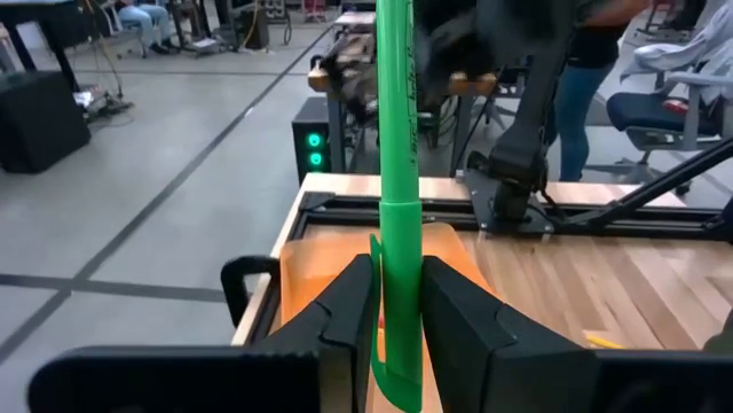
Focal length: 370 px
The side offset from the fingertips to the green pen at (396, 172) works out to 0.3 cm left.
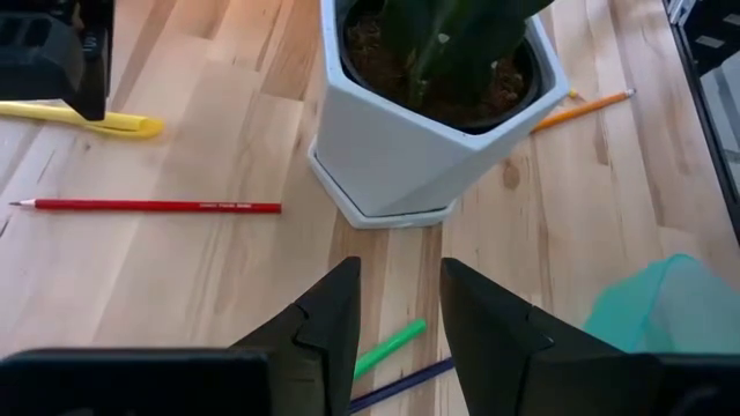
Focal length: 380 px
The side offset from the fingertips to the yellow pen at (125, 123) works out to 19.6 cm left.
